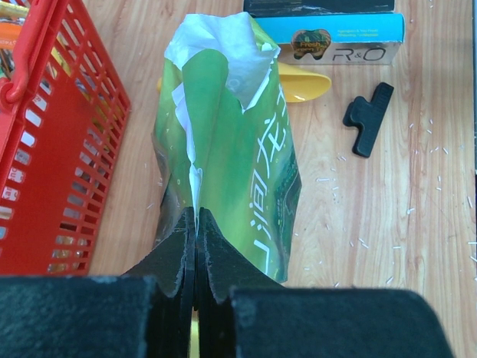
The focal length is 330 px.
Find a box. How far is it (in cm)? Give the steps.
Pixel: (359, 38)
Edge pixels: (329, 15), (329, 64)
Size in the image = 64 − 15 = 49 px
Physical size ≈ 5.9 cm
Depth = focal length × physical size / size in the image = 330 × 5.9 / 49 = 39.7 cm
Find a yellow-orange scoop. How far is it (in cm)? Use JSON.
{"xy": [304, 84], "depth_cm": 41.4}
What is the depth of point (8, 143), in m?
0.24
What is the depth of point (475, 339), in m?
0.34
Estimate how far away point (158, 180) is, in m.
0.46
